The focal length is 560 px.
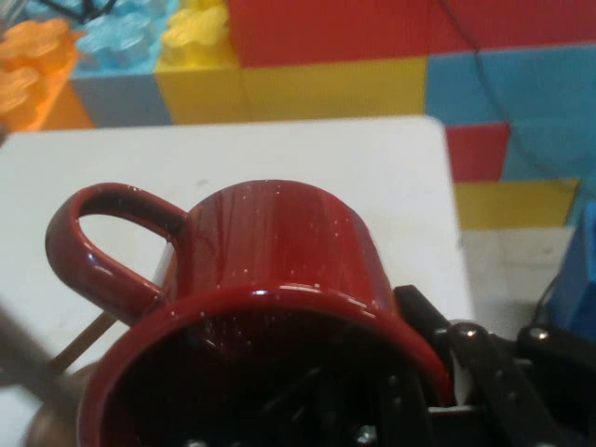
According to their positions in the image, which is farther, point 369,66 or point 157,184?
point 369,66

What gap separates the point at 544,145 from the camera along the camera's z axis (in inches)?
41.54

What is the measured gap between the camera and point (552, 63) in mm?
918

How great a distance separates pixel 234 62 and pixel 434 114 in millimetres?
360

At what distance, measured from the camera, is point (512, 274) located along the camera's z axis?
3.918 ft

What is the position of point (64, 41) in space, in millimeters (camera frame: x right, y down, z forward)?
(-408, -317, 992)

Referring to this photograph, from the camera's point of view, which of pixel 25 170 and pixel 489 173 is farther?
pixel 489 173

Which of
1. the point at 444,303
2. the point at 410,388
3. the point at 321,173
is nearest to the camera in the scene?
the point at 410,388

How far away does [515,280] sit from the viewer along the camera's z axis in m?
1.18

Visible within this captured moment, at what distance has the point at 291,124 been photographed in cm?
67.8

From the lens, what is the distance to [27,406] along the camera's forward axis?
1.576 feet

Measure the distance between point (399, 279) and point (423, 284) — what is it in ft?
0.07

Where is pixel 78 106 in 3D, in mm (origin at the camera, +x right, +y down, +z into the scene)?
(-383, -203, 989)

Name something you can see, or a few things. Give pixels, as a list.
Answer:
- red mug [271,308]

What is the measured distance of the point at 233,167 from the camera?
2.101 ft

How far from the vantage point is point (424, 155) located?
0.62 metres

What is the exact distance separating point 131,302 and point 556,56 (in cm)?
93.6

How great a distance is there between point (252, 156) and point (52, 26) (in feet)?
1.94
